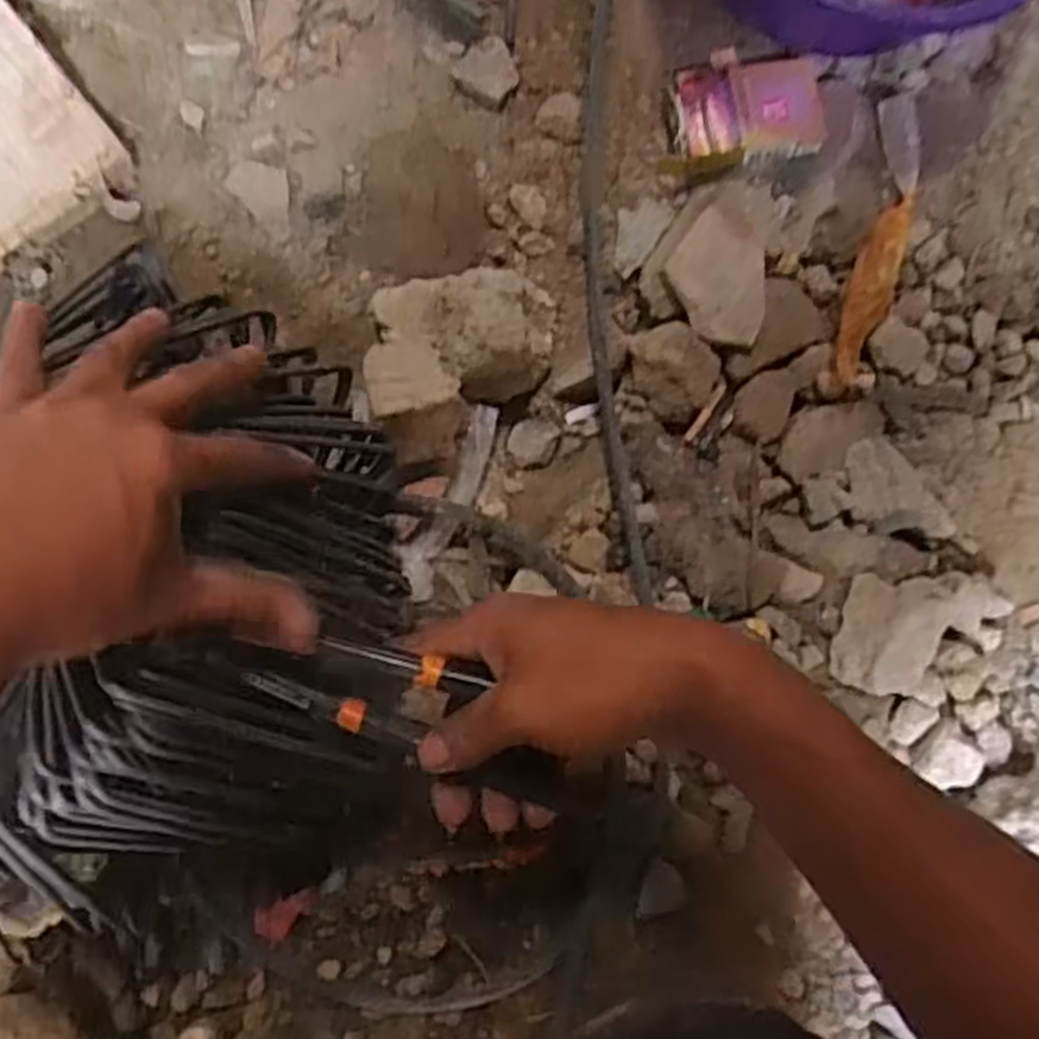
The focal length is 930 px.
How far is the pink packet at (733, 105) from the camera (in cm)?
55.2
